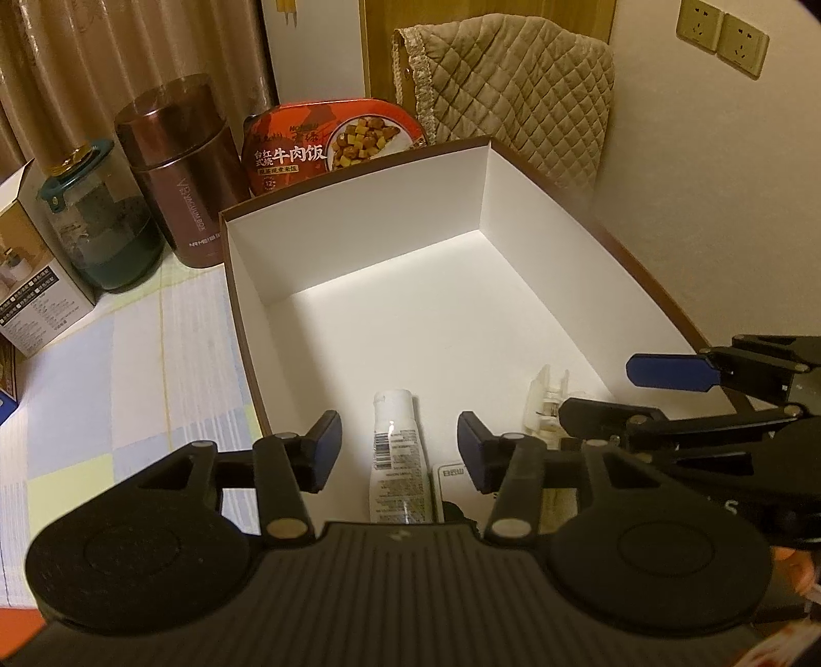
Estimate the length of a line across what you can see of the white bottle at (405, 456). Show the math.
Physical size ~ 3.5 cm
Opposite edges: (373, 459), (424, 455)
Size in the image = sqrt((424 - 373)**2 + (459 - 455)**2) = 51 px
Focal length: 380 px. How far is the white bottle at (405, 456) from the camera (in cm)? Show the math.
Distance = focal length * physical size / size in the image = 380 * 3.5 / 51 = 26.1 cm
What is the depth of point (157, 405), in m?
0.294
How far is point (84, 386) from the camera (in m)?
0.301
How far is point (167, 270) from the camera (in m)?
0.389
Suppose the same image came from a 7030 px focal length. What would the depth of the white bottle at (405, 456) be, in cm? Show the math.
Distance = focal length * physical size / size in the image = 7030 * 3.5 / 51 = 482.5 cm
